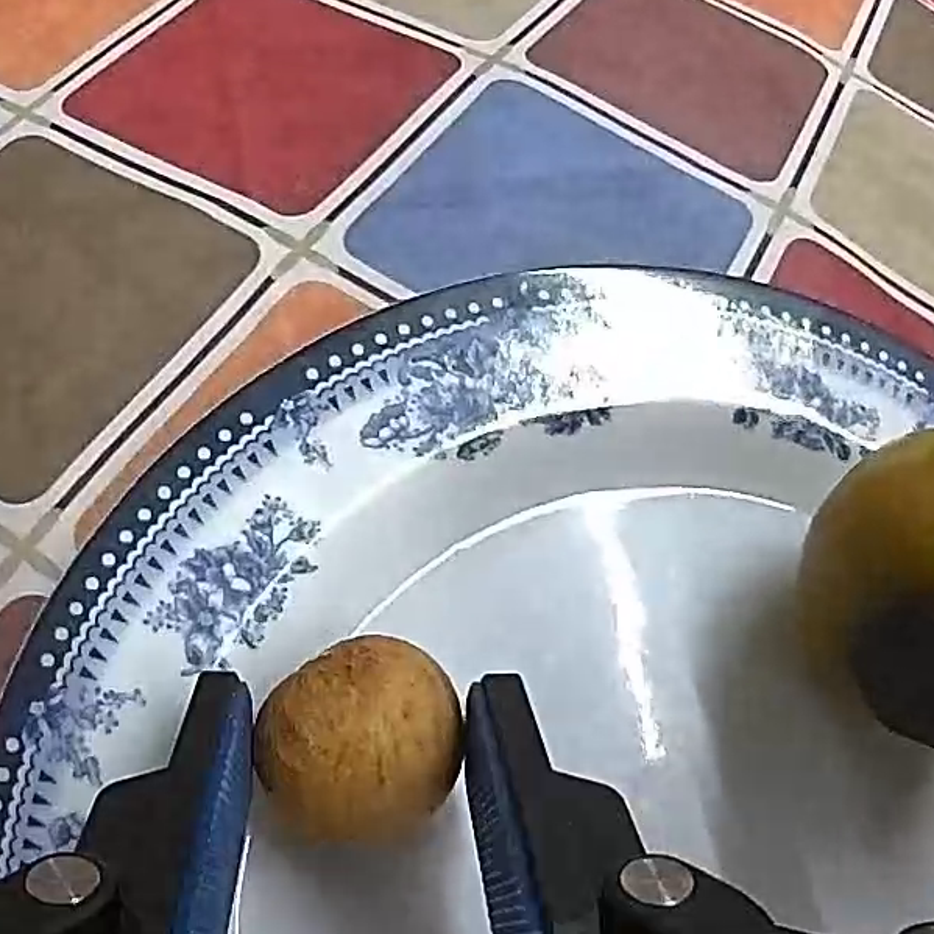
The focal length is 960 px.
Check whether the width of the small brown round fruit at (364, 727) is under 0.01 m.
No.
how far is it the blue-rimmed plate at (571, 481) to the small brown round fruit at (364, 727)
0.061 m.
